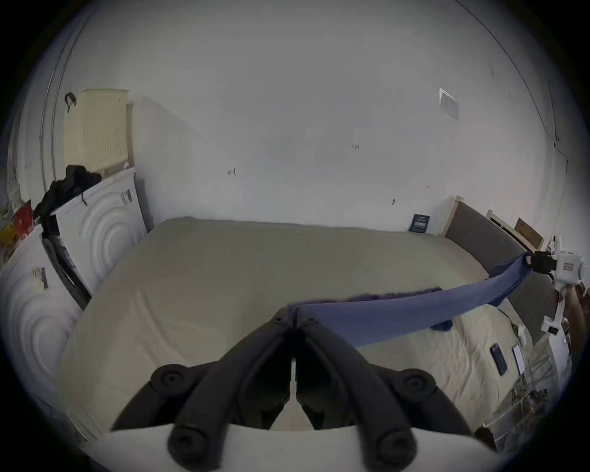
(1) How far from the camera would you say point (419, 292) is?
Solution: Approximately 0.559 m.
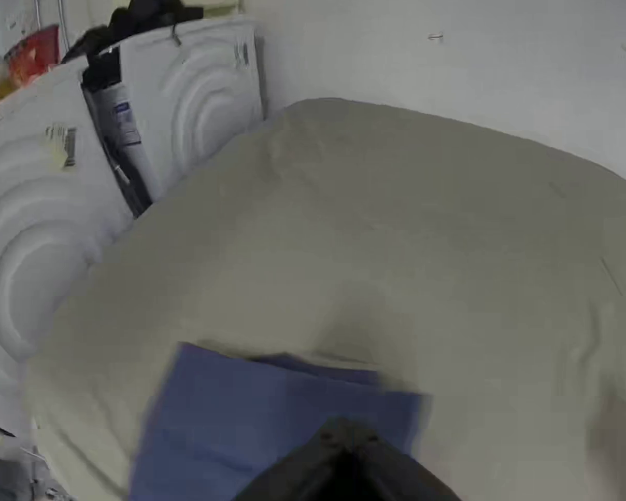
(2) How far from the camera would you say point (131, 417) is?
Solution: Approximately 0.234 m.
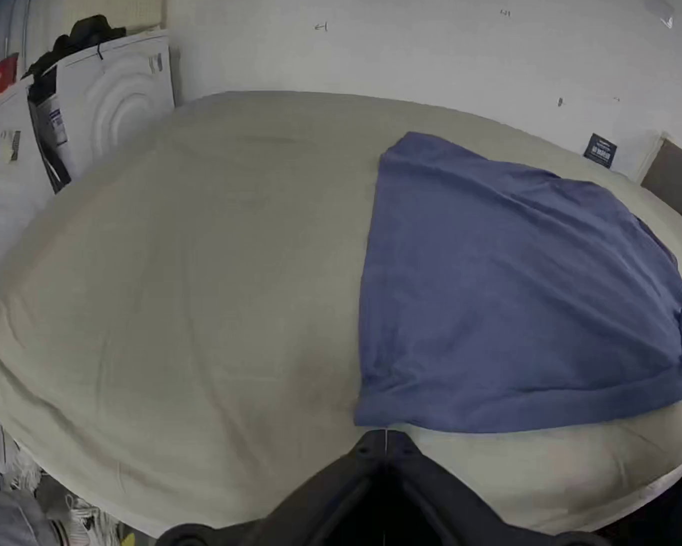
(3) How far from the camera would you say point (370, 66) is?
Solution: Approximately 0.907 m.
